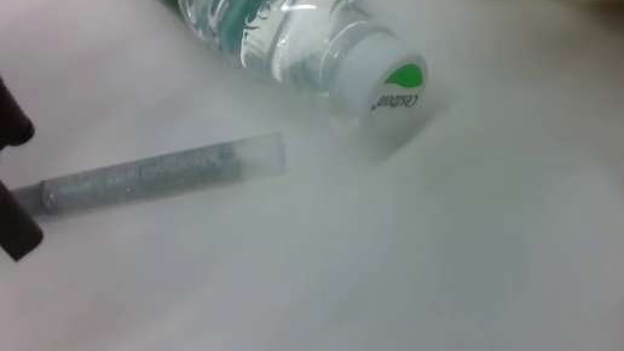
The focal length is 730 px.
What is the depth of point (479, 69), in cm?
29.6
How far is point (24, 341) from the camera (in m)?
0.277
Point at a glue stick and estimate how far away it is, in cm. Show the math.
Location: (157, 174)
Opposite edges: (146, 157), (154, 199)
Apparent span = √((154 − 146)² + (199 − 157)²) = 43 px
Actual span ≈ 1.8 cm
Distance = focal length × actual span ÷ apparent span = 730 × 1.8 ÷ 43 = 30.6 cm
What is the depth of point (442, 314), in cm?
24.8
